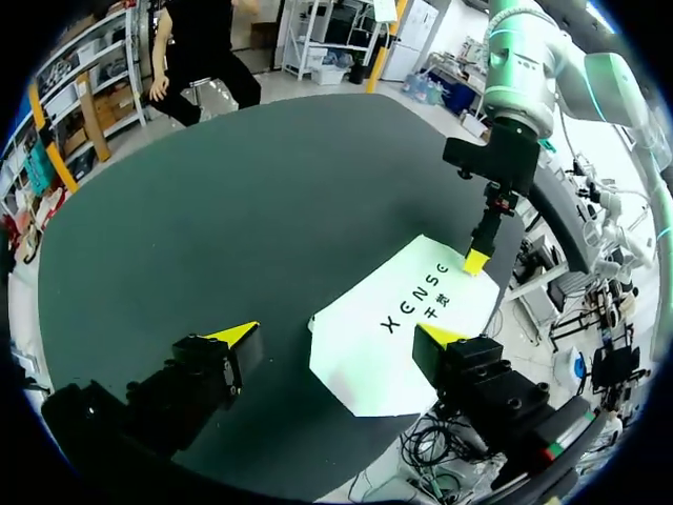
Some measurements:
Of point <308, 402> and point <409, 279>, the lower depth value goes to point <308, 402>.
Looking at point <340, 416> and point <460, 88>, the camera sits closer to point <340, 416>.
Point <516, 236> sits 45.1cm from the camera.
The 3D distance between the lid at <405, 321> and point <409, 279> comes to 5.9cm.
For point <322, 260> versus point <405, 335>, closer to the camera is point <405, 335>.
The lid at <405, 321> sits 24.3cm from the camera.
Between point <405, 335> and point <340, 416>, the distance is 12.2cm.
